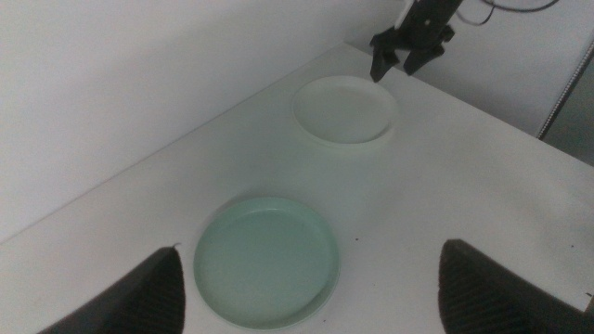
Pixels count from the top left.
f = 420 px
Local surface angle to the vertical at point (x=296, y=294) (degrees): 88°
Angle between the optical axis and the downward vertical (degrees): 42°
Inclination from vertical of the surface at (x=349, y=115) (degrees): 90°
